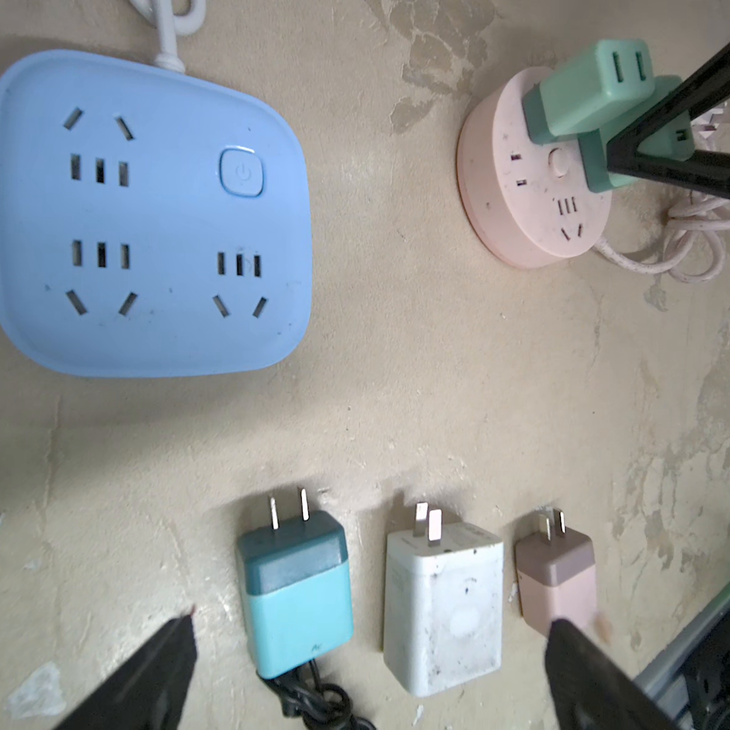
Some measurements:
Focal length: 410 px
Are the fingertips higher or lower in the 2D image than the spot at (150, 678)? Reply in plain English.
In the 2D image, the fingertips appear higher than the spot at (150, 678).
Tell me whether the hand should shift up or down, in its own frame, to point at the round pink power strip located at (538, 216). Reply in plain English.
For pointing at the round pink power strip located at (538, 216), the required vertical shift in the tool frame is up.
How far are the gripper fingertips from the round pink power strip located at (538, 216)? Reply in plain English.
Right now, the round pink power strip is 195 millimetres from the gripper tips.
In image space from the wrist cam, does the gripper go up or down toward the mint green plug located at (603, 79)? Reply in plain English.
Pointing the TCP at the mint green plug located at (603, 79) means moving it in the image up.
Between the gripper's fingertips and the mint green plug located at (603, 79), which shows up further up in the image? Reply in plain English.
The mint green plug located at (603, 79) is further up in the image.
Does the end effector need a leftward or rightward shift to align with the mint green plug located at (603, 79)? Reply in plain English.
In this image, the mint green plug located at (603, 79) sits on the gripper's right.
